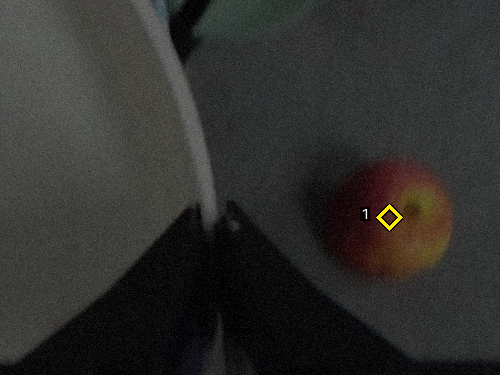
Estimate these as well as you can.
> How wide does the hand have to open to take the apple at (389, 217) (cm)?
7.8
